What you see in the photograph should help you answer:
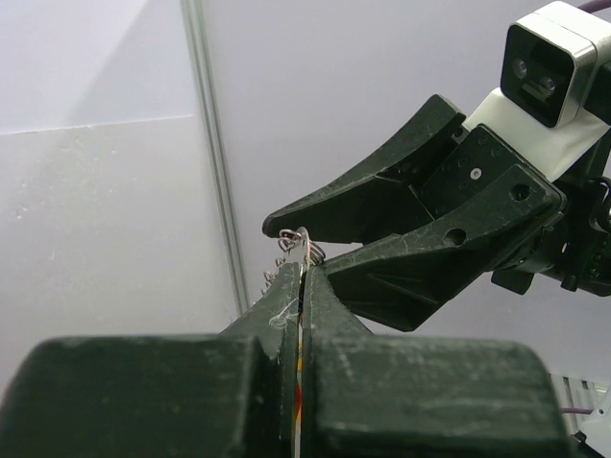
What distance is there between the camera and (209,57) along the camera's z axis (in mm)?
858

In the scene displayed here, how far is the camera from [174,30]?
0.802 meters

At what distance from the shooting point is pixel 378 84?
718 millimetres

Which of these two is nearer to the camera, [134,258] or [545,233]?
[545,233]

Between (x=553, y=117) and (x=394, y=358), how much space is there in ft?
0.628

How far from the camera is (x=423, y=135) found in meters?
0.197

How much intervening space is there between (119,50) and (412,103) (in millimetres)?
556

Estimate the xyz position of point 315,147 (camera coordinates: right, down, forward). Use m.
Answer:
(0.022, -0.176, 0.815)

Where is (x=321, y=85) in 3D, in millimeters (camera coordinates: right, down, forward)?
(32, -291, 766)

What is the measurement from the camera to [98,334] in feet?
2.246

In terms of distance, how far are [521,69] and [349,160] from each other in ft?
2.020

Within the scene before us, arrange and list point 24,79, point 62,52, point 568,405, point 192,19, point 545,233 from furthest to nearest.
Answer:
1. point 192,19
2. point 568,405
3. point 62,52
4. point 24,79
5. point 545,233

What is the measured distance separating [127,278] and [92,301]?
7.7 cm

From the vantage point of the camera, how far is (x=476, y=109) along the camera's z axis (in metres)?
0.209

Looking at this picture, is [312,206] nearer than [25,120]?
Yes

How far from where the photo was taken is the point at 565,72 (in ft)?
0.521

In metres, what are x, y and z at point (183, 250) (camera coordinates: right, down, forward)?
(-0.279, 0.048, 0.862)

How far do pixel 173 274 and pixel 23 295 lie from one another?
0.980 feet

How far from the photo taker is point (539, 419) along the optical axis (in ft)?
0.099

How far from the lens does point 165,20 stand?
781 mm

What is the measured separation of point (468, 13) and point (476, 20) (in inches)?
0.73

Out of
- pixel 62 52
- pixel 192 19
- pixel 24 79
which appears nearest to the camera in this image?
pixel 24 79

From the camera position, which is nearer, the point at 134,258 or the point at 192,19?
the point at 134,258
